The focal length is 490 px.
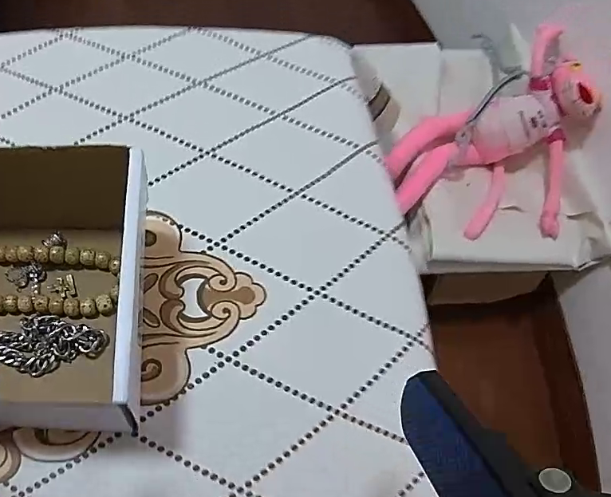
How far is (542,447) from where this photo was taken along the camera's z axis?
0.724 m

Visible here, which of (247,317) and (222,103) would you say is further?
(222,103)

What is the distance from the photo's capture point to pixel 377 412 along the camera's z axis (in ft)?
0.818

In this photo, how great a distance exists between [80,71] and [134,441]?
10.47 inches

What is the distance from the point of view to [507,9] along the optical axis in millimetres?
810

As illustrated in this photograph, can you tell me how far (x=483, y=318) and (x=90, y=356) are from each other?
2.396 ft

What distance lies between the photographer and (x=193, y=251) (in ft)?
0.888

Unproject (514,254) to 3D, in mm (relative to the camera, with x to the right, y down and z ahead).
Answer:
(297, 10, 648)

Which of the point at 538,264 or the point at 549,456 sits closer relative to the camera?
the point at 538,264

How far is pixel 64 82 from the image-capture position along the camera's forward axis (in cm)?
31.3

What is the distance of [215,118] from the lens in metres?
0.324

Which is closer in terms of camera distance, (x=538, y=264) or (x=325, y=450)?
(x=325, y=450)

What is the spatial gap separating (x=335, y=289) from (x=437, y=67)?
63.9 centimetres

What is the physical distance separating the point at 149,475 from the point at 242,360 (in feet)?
0.247

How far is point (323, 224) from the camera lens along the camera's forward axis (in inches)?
11.78

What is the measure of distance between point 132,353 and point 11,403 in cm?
5.0

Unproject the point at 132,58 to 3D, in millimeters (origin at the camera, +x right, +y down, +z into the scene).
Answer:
(-127, -146, 337)

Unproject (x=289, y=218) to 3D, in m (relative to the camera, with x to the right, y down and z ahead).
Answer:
(-0.009, -0.018, 0.296)

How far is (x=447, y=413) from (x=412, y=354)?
0.181 m

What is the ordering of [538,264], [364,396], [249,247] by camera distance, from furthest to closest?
[538,264]
[249,247]
[364,396]

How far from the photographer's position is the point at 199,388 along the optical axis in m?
0.234

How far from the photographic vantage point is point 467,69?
2.596 feet

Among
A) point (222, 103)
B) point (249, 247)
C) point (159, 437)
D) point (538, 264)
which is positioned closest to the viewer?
point (159, 437)
